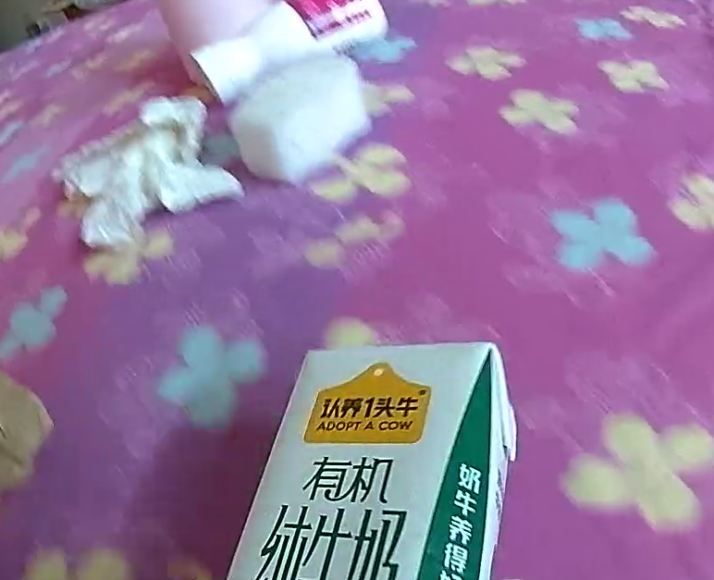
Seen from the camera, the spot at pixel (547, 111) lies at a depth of 0.258 m.
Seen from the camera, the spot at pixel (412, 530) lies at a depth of 0.090 m.
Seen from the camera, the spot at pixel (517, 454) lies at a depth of 0.144 m.
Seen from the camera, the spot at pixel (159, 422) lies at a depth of 0.177 m.
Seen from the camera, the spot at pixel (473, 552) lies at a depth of 0.090 m.
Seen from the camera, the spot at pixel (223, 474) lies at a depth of 0.158 m.
